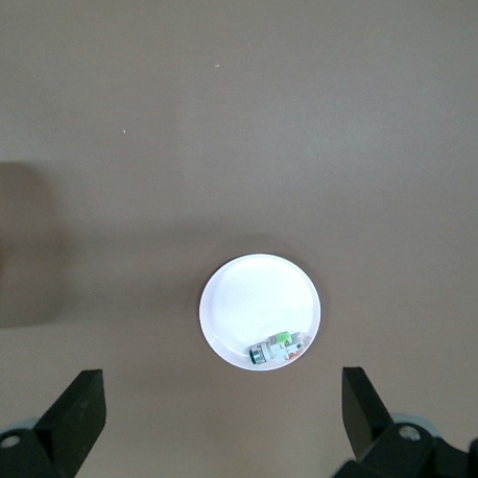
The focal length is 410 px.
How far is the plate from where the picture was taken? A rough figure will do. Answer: about 25 in
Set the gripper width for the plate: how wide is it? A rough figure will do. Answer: about 7 in
